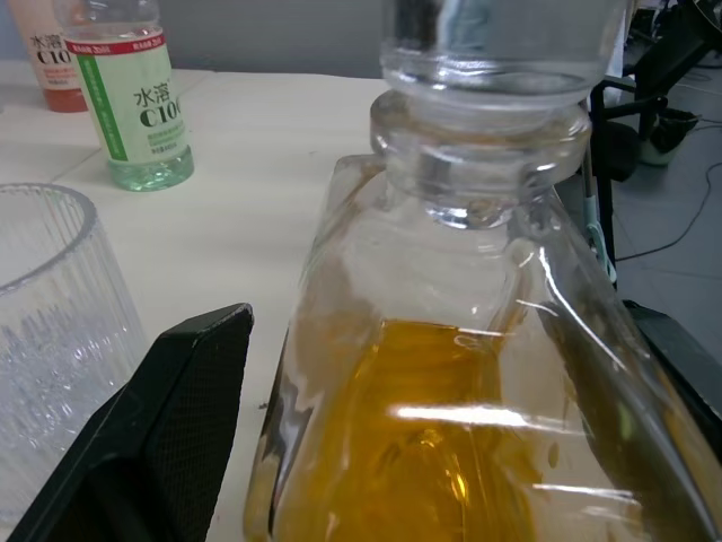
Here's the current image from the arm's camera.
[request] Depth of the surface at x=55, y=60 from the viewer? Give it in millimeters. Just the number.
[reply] 434
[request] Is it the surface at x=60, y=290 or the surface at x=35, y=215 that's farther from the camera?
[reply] surface at x=35, y=215
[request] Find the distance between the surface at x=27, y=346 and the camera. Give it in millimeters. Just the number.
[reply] 109
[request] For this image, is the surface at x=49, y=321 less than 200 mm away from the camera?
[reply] yes
